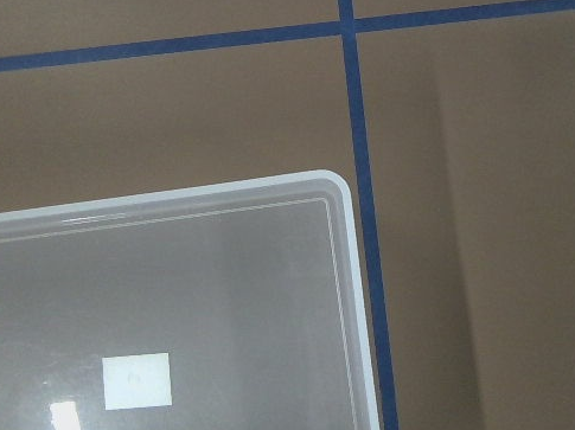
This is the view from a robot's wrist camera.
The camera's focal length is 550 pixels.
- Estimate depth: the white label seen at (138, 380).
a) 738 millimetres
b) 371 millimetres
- b
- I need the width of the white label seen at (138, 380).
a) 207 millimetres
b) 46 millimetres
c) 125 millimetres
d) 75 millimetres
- b
